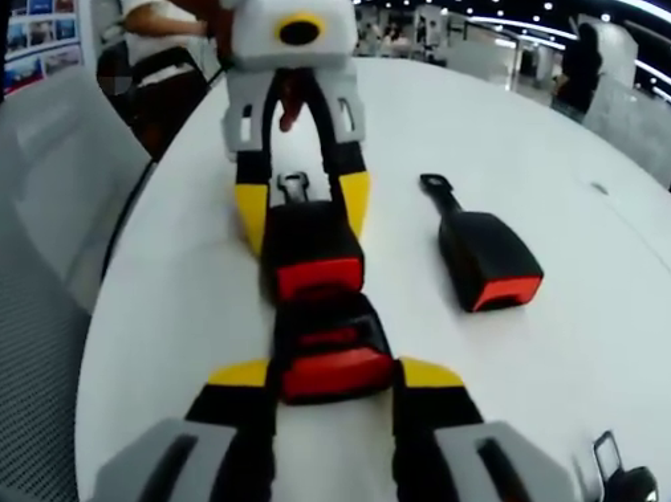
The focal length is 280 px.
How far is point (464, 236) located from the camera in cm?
15.7

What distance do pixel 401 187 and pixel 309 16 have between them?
17.0 cm

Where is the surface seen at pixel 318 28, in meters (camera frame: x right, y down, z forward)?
(-0.008, -0.120, 0.116)

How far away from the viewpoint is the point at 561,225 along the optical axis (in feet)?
0.69

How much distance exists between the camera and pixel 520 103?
672 mm

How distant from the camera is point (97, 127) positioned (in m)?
0.22

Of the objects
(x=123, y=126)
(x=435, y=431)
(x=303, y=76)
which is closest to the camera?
(x=435, y=431)

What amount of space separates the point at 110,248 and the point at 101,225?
56mm

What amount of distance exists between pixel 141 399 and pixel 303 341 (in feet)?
0.32

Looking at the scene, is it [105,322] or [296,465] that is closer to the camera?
[296,465]

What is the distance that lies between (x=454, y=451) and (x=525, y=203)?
267mm

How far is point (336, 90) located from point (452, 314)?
15.9 cm

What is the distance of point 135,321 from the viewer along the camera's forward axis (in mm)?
139

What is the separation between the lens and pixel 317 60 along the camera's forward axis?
0.466ft

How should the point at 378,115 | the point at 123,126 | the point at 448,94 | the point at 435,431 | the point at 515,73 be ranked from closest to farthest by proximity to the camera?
1. the point at 435,431
2. the point at 123,126
3. the point at 378,115
4. the point at 448,94
5. the point at 515,73

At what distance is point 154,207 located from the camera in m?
0.23

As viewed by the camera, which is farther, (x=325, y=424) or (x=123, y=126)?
(x=123, y=126)

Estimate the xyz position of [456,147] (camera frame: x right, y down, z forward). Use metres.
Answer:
(0.161, -0.134, 0.326)

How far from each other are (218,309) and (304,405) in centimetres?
7.6

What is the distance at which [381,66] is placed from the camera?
1.00 m

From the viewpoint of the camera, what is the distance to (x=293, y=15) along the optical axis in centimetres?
10.7

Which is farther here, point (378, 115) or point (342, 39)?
point (378, 115)

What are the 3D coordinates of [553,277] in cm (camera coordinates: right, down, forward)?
(16.6, 2.2, 16.5)
